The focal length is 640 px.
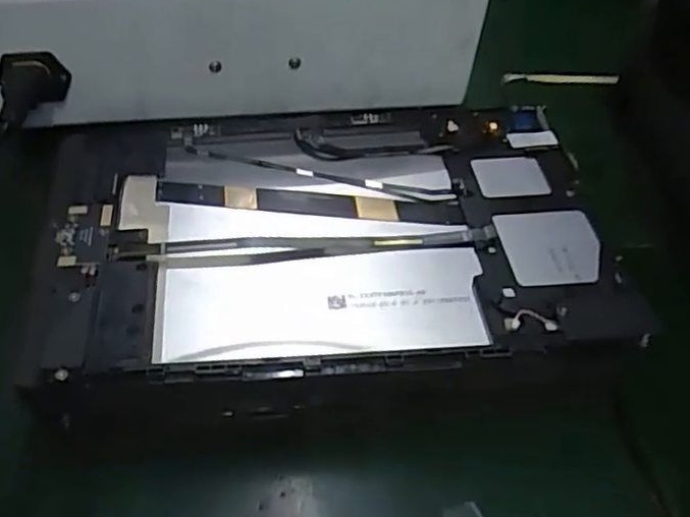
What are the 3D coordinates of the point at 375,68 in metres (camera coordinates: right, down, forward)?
(0.017, -0.114, 0.388)

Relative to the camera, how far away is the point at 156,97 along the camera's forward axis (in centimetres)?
38.6

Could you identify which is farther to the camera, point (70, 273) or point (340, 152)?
point (340, 152)

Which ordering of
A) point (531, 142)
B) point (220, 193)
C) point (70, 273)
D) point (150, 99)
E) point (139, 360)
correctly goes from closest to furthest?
point (139, 360), point (70, 273), point (220, 193), point (531, 142), point (150, 99)

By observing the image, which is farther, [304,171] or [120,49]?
[120,49]

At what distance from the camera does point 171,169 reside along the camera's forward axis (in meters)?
0.307

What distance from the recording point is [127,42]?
1.174ft

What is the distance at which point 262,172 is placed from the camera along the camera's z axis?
1.020 ft

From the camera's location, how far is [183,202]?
0.968 ft

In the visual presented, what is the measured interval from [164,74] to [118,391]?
217mm

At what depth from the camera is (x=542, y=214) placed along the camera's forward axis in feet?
1.004

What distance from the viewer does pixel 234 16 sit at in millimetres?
354

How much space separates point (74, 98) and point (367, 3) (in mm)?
186

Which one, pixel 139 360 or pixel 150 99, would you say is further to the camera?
pixel 150 99

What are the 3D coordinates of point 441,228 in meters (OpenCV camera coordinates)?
(0.042, -0.013, 0.293)

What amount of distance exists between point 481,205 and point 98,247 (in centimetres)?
17.5

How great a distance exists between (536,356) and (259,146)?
16.5 centimetres

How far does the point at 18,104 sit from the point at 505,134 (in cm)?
26.6

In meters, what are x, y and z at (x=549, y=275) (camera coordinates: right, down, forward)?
(0.084, 0.007, 0.281)

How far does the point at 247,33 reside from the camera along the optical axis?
0.363 meters

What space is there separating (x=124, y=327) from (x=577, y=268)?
189 mm

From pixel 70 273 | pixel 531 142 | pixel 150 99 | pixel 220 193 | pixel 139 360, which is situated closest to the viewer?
pixel 139 360

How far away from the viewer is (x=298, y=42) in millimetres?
371
